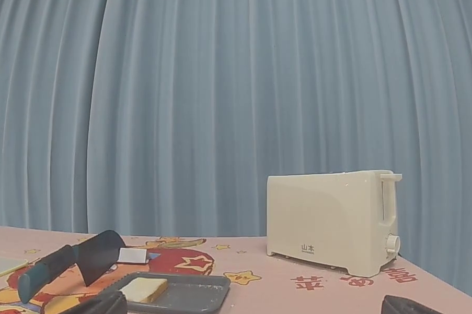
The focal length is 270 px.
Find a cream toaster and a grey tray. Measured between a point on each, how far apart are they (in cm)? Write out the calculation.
Cream toaster: pixel (327, 219), depth ≈ 42.0 cm
Grey tray: pixel (188, 297), depth ≈ 32.1 cm
Difference in the image plane ≈ 21.7 cm
Depth difference = 42.0 - 32.1 = 9.9 cm
Straight-line distance = sqrt(difference in the image plane^2 + depth difference^2) = sqrt(21.7^2 + 9.9^2) = 23.9 cm
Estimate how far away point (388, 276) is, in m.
0.368
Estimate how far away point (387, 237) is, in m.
0.400
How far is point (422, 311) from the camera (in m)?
0.078
